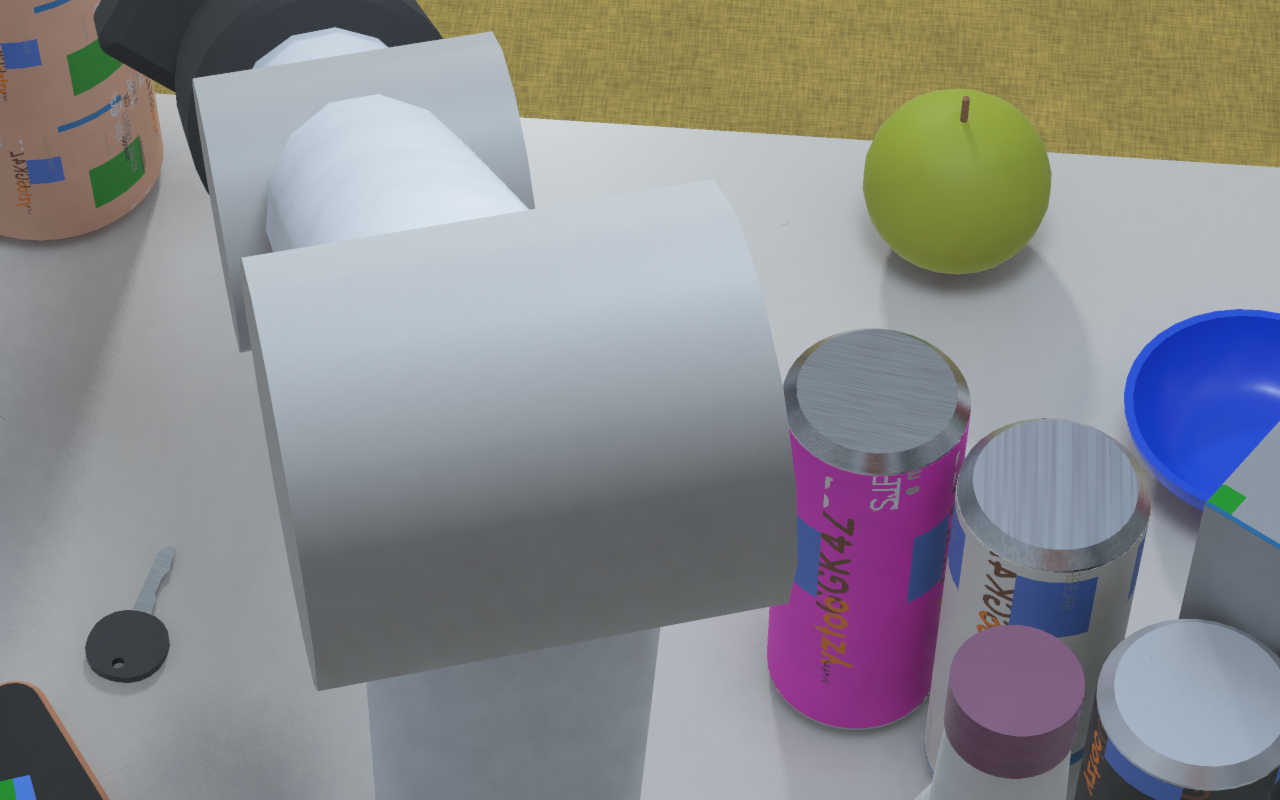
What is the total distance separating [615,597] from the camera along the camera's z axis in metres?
0.450

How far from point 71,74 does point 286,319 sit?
2.019ft

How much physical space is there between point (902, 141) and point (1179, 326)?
111 mm

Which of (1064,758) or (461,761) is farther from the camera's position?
(1064,758)

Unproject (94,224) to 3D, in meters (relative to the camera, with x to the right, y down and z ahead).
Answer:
(-0.189, -0.061, 1.087)

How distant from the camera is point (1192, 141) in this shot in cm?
212.2

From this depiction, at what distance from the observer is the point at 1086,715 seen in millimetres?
903

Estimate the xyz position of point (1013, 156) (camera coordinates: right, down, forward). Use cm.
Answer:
(12.4, -8.1, 104.6)

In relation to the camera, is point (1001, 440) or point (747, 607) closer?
point (747, 607)

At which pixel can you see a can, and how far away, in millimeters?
(868, 525), 880 millimeters

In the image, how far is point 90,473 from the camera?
102.8cm

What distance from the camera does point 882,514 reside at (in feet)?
2.876

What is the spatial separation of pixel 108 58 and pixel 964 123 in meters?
0.285

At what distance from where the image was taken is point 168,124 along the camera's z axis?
1130mm

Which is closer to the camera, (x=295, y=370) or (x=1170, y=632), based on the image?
(x=295, y=370)

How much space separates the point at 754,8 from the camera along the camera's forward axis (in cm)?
220.5

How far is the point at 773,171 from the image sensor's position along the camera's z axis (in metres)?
1.116

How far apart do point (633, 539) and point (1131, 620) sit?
1.874ft
